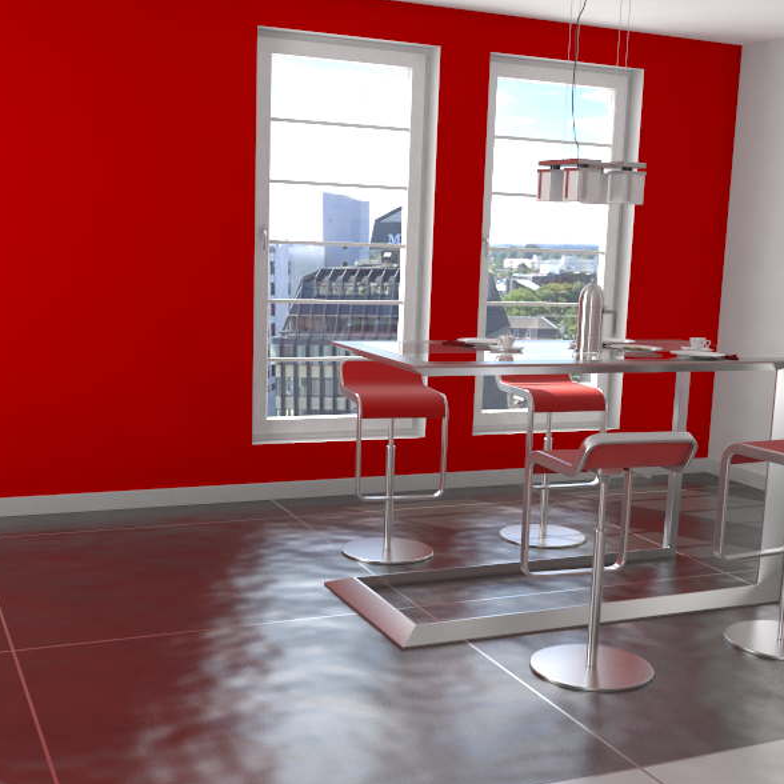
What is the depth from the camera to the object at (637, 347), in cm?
476.8
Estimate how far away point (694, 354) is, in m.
4.614
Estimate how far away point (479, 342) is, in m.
4.780
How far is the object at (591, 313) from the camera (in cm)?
466.9
